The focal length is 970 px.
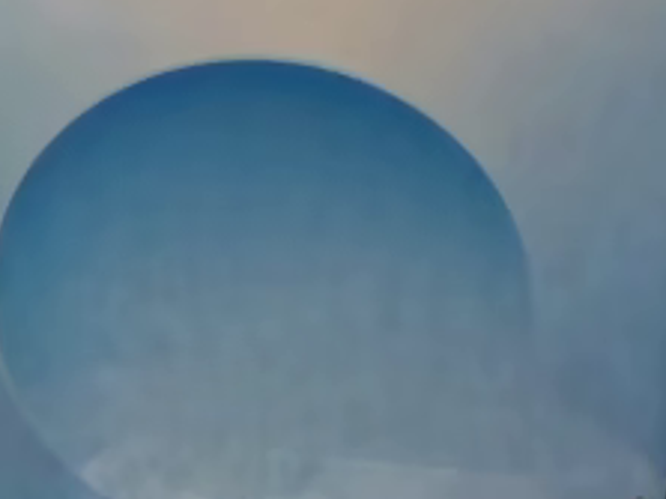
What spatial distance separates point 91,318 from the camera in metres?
0.084

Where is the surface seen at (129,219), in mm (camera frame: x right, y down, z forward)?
(-17, -3, 81)

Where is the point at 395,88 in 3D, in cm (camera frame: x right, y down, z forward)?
(0.5, -1.3, 7.8)

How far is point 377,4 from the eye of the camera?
0.076 meters

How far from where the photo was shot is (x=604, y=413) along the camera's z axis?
89mm

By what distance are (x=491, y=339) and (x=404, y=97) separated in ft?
0.075

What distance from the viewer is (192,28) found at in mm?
76

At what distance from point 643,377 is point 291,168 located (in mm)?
36

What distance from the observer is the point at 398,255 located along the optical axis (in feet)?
0.272

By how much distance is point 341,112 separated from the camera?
78 mm

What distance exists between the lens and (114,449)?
3.48 inches

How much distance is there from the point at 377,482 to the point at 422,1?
0.044m

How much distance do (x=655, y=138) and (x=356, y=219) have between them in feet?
0.082

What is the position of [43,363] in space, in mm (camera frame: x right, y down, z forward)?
(-26, 10, 85)

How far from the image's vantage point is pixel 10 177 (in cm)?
8.0

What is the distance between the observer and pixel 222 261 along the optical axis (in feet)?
0.271
